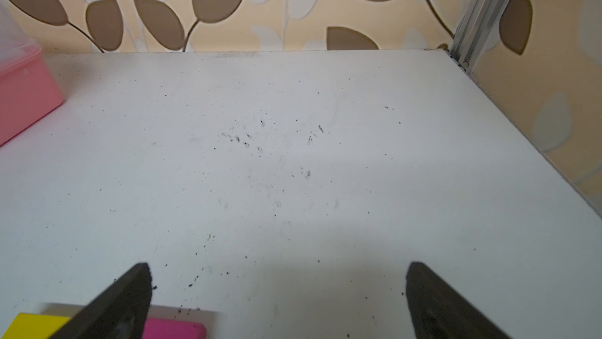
- the yellow block @ (30,328) horizontal side vs hand: left
- tool tip to the yellow block @ (30,328) along axis (millimeters): 31
